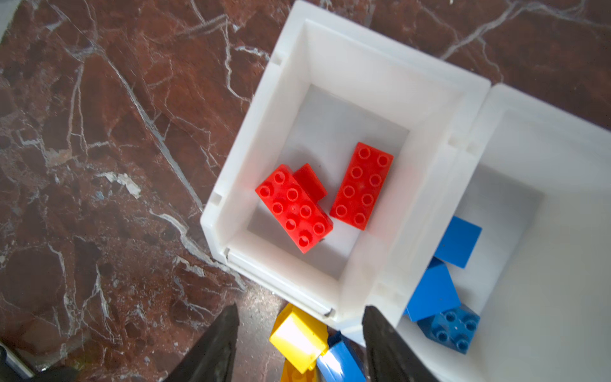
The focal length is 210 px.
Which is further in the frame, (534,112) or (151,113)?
(151,113)

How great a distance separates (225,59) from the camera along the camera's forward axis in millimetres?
216

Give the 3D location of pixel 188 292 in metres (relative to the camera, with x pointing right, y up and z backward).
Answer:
(-0.113, -0.097, -0.222)

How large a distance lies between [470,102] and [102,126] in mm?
327

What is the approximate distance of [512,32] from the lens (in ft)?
0.608

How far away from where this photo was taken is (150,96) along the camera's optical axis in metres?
0.225

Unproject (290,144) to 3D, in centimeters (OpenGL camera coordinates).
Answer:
(-0.7, 4.2, -20.6)

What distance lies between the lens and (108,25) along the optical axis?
230 mm

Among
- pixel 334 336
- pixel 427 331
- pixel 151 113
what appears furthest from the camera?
pixel 151 113

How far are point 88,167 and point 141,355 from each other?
19.9 cm

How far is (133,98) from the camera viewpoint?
22.8cm

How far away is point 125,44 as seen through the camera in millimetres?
228

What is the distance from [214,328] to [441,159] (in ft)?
0.437

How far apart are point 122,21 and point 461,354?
43.6 cm

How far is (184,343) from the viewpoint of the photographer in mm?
223

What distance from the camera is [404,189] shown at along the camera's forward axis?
0.468 feet

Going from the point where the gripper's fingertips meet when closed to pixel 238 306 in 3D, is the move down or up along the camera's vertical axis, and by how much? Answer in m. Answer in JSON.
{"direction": "down", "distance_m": 0.058}

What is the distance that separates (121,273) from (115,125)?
0.149 m

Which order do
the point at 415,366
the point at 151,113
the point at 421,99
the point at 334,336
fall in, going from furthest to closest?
the point at 151,113, the point at 334,336, the point at 421,99, the point at 415,366

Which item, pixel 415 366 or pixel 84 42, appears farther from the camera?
pixel 84 42

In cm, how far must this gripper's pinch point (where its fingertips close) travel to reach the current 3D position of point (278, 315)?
13.3

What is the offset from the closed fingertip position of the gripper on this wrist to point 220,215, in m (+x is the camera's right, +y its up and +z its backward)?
(-0.049, 0.036, -0.043)

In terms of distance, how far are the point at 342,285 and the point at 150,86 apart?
0.265 metres

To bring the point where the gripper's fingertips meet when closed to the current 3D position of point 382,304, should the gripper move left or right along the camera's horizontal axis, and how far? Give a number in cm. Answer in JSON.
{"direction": "right", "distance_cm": 4.9}

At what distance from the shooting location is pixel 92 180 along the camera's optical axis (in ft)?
0.768

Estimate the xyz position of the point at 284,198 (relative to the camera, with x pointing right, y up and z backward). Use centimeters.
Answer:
(-1.1, -0.5, -17.3)

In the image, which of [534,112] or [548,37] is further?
[548,37]
